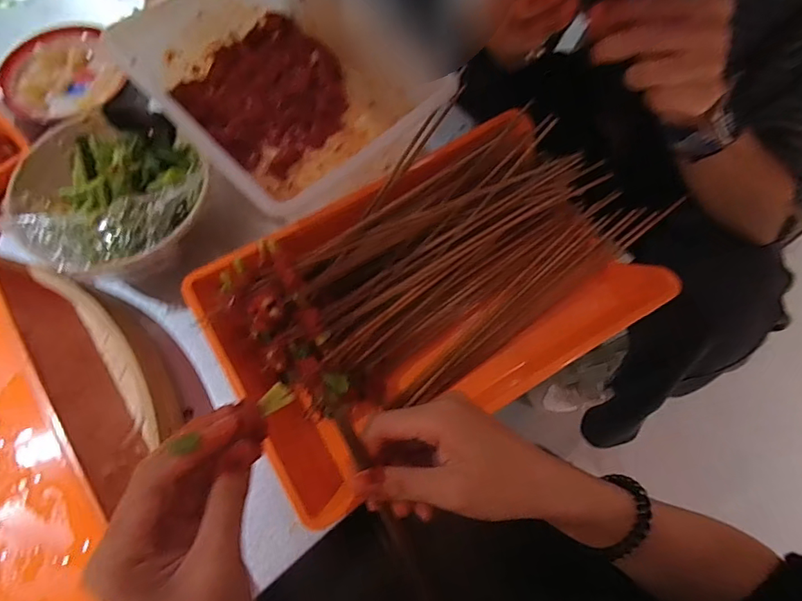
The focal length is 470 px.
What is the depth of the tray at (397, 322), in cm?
43.3
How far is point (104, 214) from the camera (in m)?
0.437
